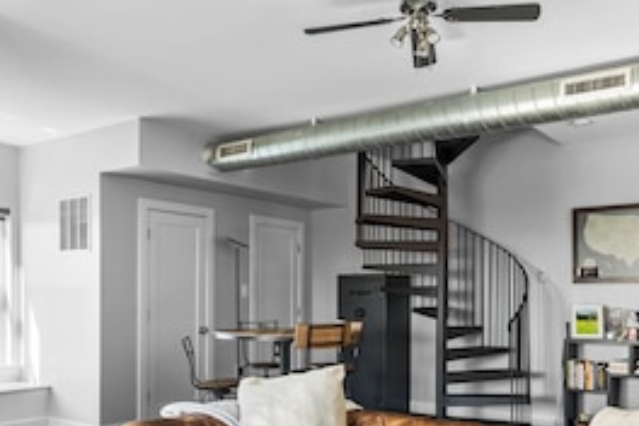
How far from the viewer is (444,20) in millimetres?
3715

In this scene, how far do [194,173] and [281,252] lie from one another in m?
1.92

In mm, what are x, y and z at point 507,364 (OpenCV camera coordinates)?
(1841, 1487, 6588)

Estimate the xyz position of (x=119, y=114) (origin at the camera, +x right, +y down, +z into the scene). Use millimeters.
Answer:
(-1623, -766, 5936)

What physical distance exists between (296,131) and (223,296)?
2254 mm

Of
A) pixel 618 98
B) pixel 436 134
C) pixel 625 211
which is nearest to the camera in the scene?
pixel 618 98

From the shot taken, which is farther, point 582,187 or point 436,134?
point 582,187

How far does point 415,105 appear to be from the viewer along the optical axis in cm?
528

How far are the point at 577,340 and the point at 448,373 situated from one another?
3.75 ft

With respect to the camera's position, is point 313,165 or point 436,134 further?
point 313,165

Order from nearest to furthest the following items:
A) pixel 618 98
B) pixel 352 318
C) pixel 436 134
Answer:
pixel 618 98
pixel 436 134
pixel 352 318

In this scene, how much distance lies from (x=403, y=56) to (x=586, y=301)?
10.3ft

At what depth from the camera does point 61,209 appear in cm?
664

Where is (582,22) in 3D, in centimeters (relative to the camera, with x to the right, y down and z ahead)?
(142, -100, 388)

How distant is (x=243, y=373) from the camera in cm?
687

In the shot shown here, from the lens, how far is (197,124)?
626 cm

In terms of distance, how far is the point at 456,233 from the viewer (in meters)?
7.06

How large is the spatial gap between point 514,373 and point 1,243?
509cm

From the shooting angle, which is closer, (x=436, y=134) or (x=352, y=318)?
(x=436, y=134)

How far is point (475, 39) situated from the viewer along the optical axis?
412 centimetres

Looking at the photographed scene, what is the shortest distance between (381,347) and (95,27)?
4116mm

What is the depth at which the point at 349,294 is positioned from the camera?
7248mm

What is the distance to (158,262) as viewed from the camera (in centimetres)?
676
